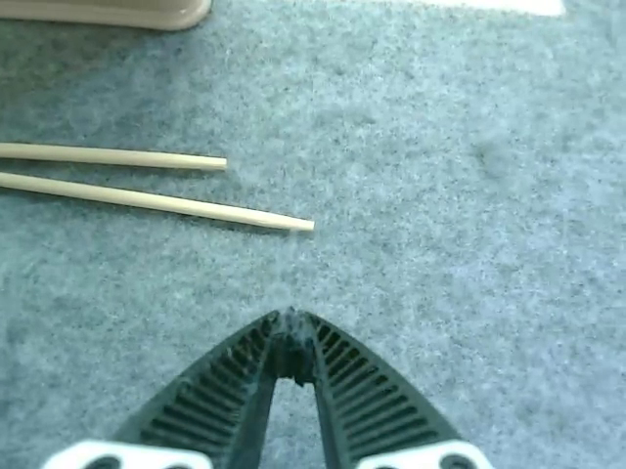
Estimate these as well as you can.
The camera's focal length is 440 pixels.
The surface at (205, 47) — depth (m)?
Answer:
0.201
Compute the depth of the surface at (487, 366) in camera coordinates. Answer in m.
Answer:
0.161
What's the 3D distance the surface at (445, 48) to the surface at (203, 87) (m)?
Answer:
0.116
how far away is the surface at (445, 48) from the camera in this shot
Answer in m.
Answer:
0.214
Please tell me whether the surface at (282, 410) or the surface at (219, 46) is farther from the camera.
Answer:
surface at (219, 46)
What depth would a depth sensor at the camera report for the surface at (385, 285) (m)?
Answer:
0.168
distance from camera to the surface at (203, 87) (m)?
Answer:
0.193
